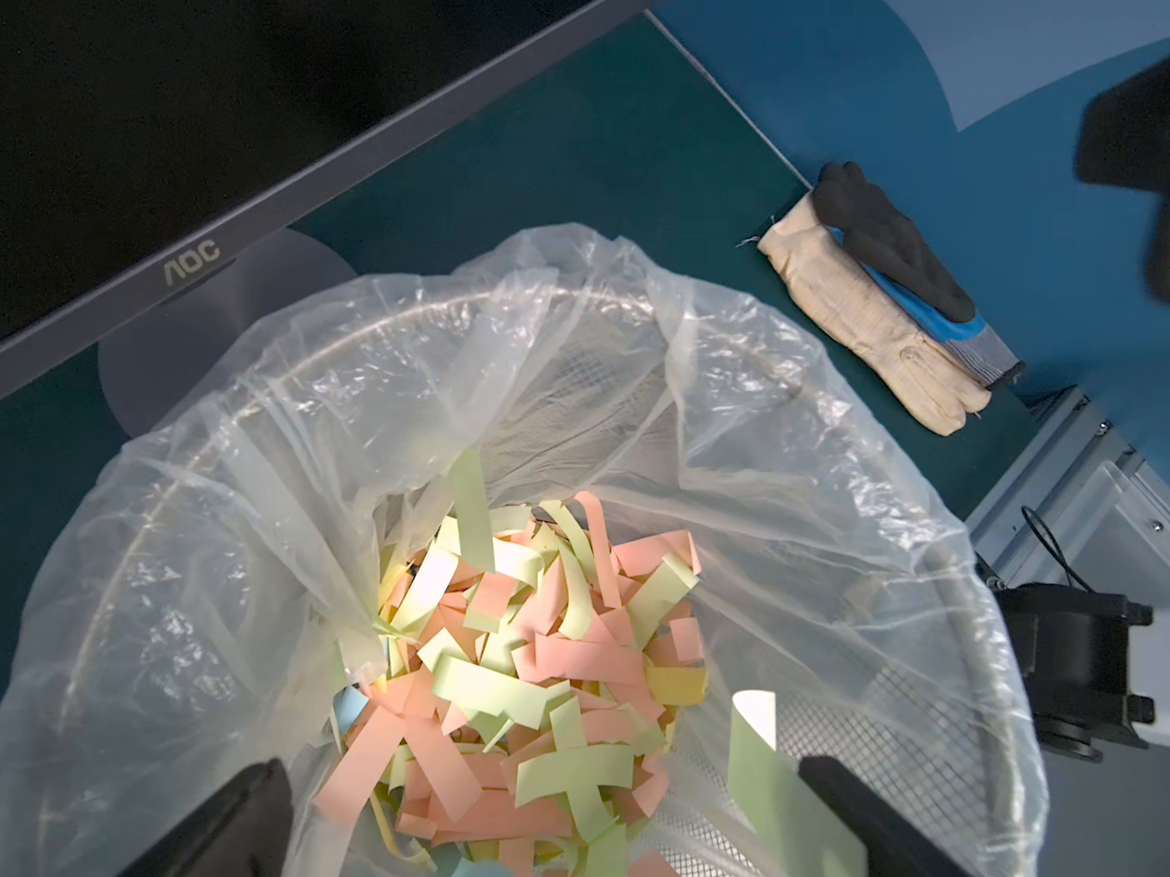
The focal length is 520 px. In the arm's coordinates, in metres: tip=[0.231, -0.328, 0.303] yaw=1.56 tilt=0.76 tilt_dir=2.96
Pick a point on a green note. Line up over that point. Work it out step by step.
Green note: pixel (770, 780)
Where the gripper would land: (490, 679)
Offset right in the image: about 0.042 m
Offset up in the image: about -0.003 m
Image right, in the arm's axes = (cos(yaw), sin(yaw)) = (cos(1.56), sin(1.56)) = (0.011, 1.000)
Image up, in the arm's axes = (-sin(yaw), cos(yaw)) = (-1.000, 0.011)
Move = offset right * image right + offset up * image up = 0.042 * (0.011, 1.000) + (-0.003) * (-1.000, 0.011) = (0.003, 0.042) m
Goal = tip + move = (0.231, -0.328) + (0.003, 0.042) = (0.234, -0.286) m
Distance to move = sqrt(0.003^2 + 0.042^2) = 0.042 m
Already lined up (within 0.02 m)? 0.042 >= 0.02, so no
